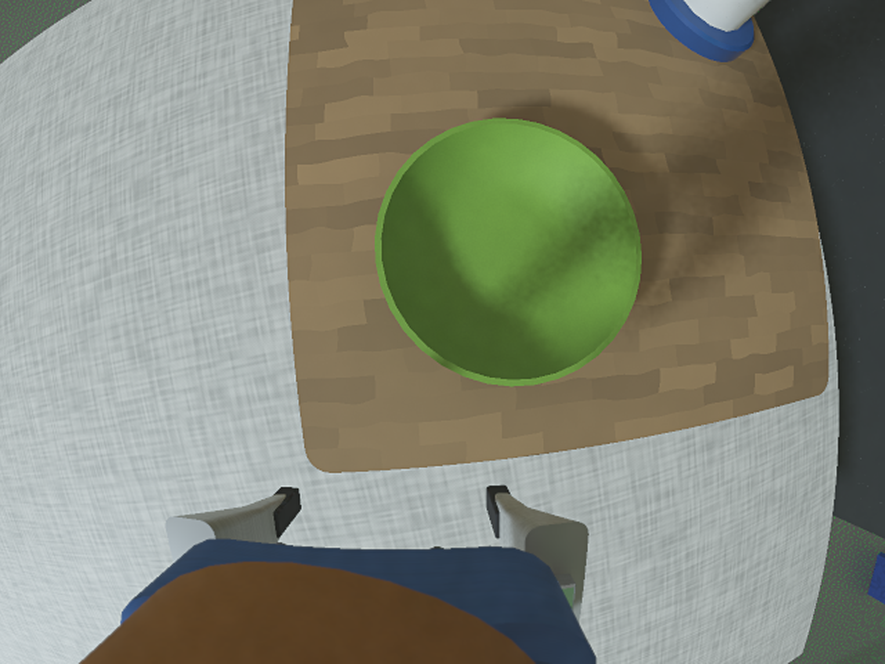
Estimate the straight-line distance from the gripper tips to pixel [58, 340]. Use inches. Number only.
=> 10.0
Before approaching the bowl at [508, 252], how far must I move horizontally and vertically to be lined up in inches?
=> 2.1 to the right, 4.1 up
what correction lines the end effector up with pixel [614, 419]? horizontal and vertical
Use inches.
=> 4.6 to the right, 0.5 up
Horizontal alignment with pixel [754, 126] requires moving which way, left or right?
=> right
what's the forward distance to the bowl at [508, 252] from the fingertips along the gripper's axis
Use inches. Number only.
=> 2.6
